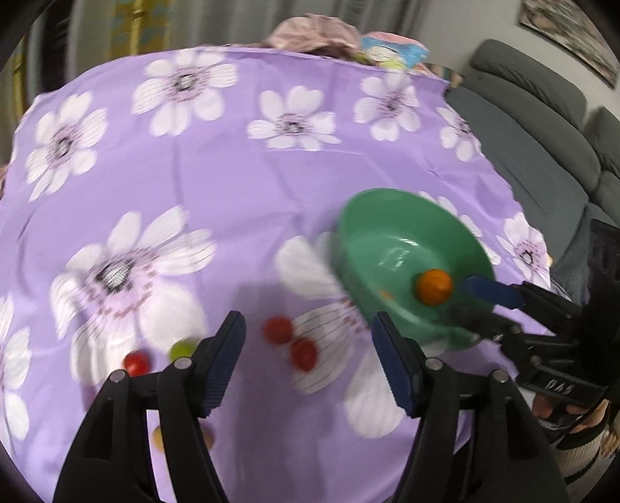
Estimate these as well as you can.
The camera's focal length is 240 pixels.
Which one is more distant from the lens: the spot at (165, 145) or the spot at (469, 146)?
the spot at (469, 146)

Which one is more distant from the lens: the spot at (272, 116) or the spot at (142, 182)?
the spot at (272, 116)

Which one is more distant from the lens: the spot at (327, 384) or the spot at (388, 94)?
the spot at (388, 94)

